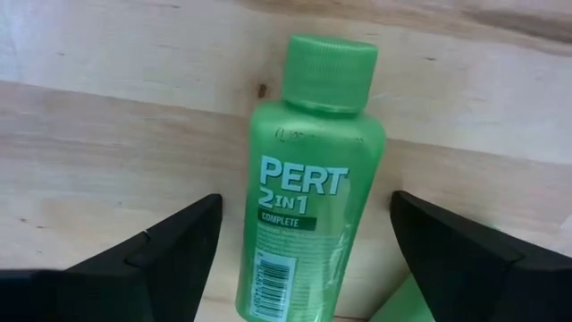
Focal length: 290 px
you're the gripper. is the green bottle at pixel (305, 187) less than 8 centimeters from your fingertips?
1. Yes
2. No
1.
